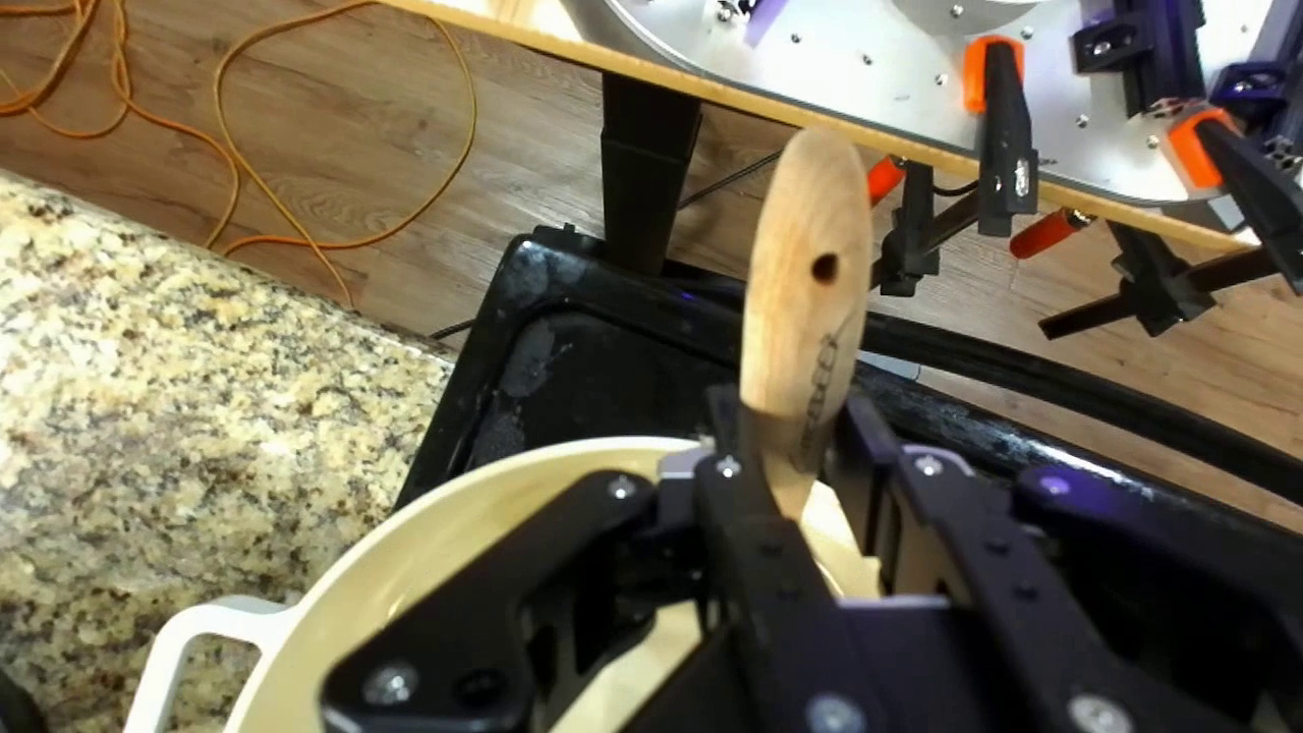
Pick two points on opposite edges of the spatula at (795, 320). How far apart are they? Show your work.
Physical size ≈ 2.4 cm
Endpoints: (743, 314), (863, 329)
Size in pixels = √((863 − 743)² + (329 − 314)²) = 121 px
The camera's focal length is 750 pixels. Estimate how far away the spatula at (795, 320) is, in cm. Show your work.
Distance from the camera = focal length × physical size ÷ size in pixels = 750 × 2.4 ÷ 121 = 14.9 cm
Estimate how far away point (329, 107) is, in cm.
128.9
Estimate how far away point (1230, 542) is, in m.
0.11
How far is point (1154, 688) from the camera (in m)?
0.07
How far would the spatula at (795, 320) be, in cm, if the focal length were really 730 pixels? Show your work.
Distance from the camera = focal length × physical size ÷ size in pixels = 730 × 2.4 ÷ 121 = 14.5 cm
